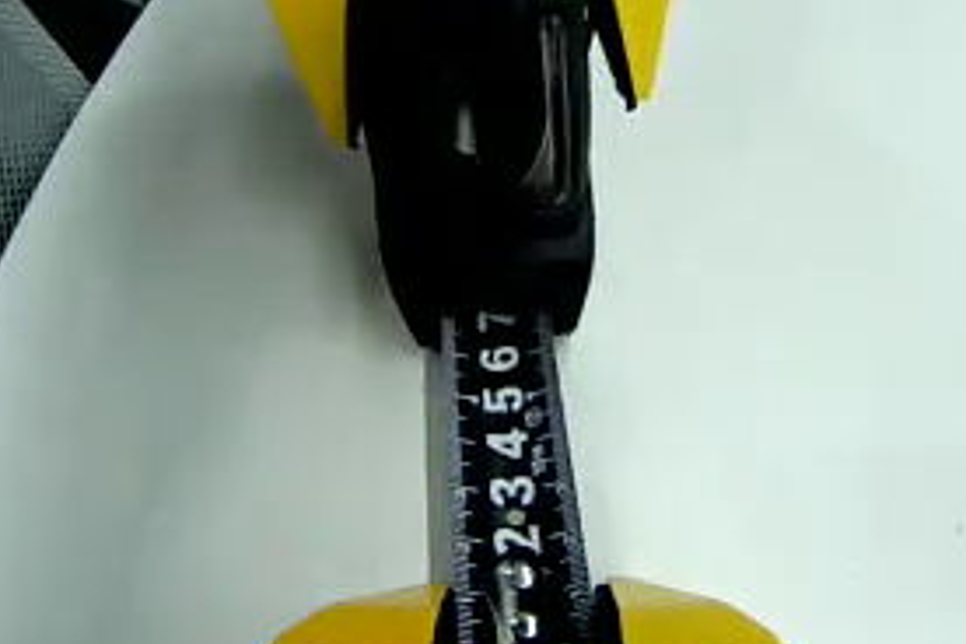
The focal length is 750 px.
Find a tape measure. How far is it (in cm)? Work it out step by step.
Location: (512, 484)
Opposite edges: (444, 498), (573, 485)
Size in the image = √((573 - 444)² + (498 - 485)²) = 130 px
Physical size ≈ 2.3 cm
Distance from the camera = focal length × physical size / size in the image = 750 × 2.3 / 130 = 13.3 cm
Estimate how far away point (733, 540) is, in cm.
13.1
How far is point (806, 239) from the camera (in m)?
0.185
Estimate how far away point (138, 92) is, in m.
0.249
